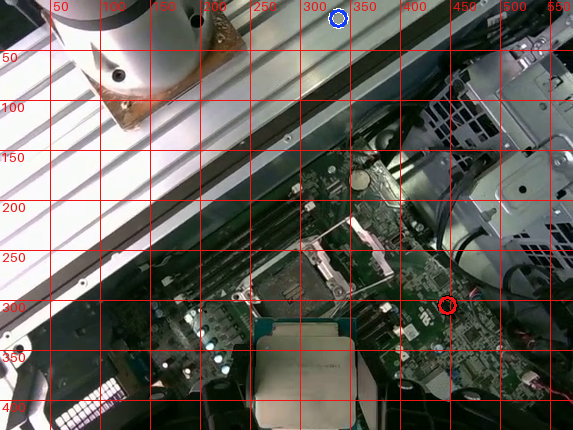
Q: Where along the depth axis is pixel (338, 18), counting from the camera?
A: Approximately 376 mm.
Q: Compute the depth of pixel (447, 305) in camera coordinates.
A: That's 332 mm.
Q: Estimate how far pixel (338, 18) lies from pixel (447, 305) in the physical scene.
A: Approximately 313 mm.
